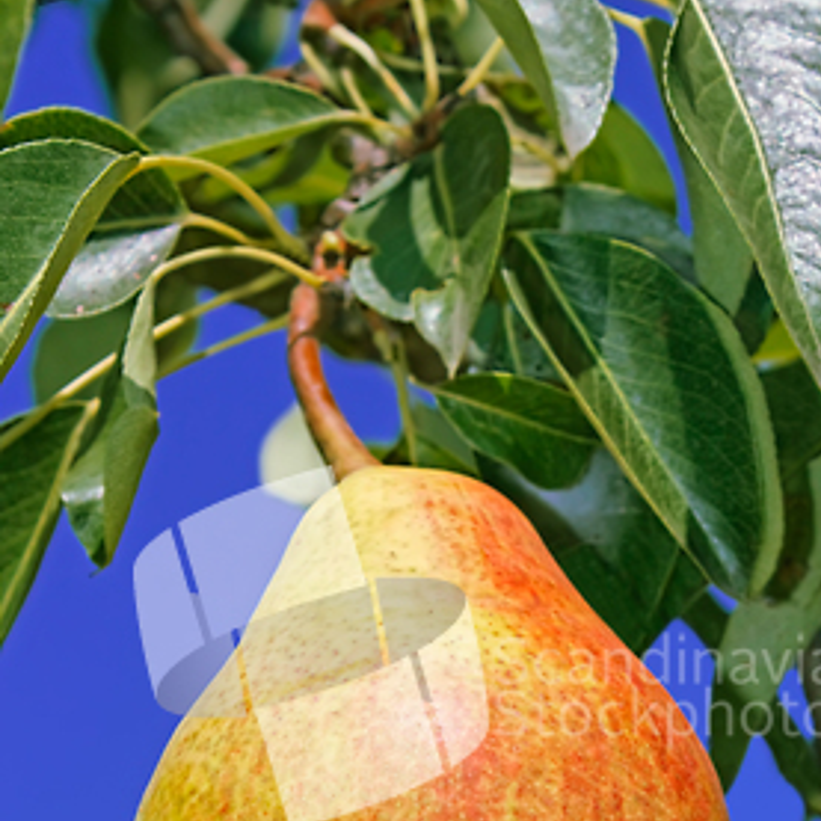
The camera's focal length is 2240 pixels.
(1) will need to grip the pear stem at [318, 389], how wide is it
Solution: 0.004 meters.
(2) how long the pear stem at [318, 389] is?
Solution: 0.026 meters.
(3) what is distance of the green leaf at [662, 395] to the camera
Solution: 0.291 meters.
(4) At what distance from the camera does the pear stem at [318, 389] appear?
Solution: 0.304 meters.
